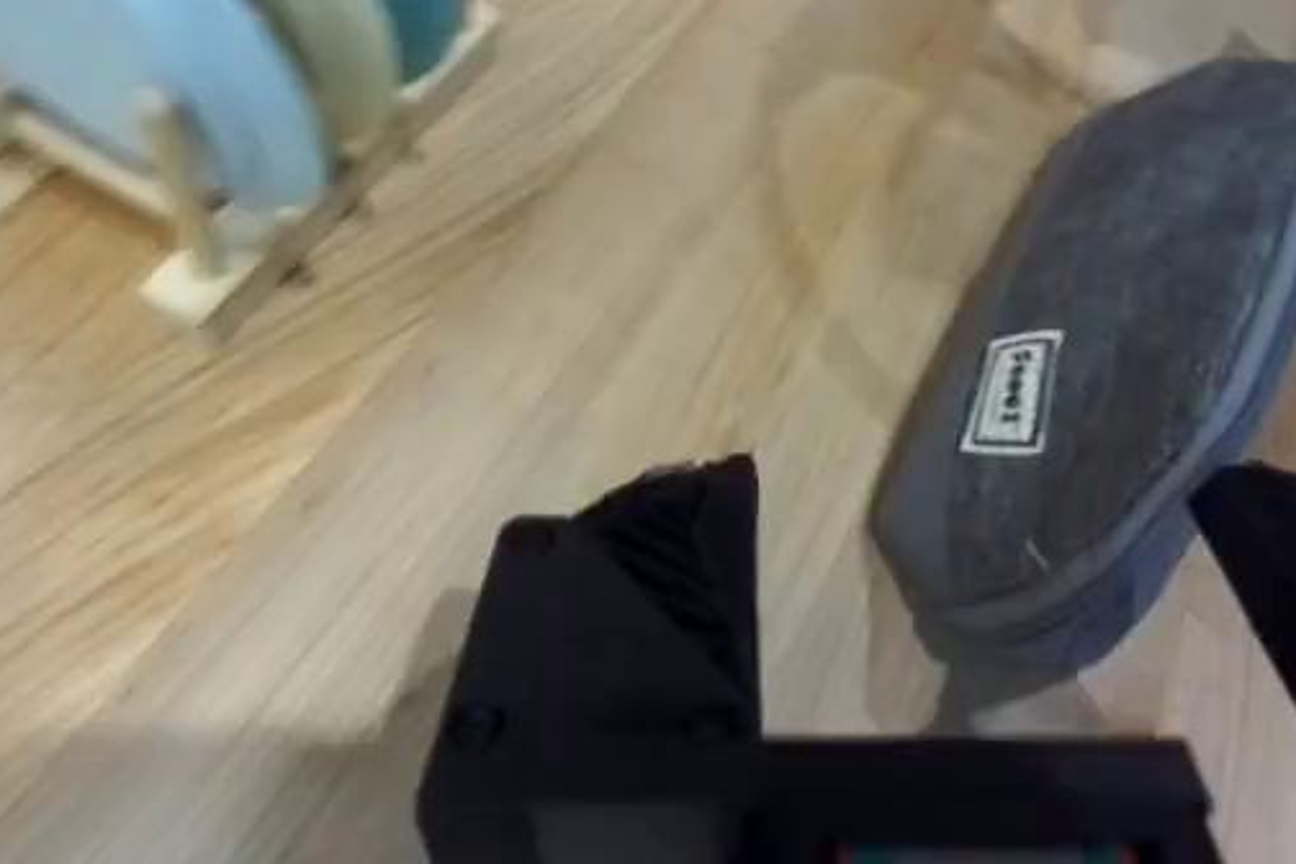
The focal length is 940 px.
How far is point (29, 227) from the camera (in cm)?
21.7
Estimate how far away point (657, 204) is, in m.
0.282
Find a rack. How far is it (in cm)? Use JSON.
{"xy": [235, 289], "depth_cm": 21.4}
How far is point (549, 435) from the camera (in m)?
0.239
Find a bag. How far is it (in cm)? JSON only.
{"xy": [1127, 379], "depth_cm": 21.8}
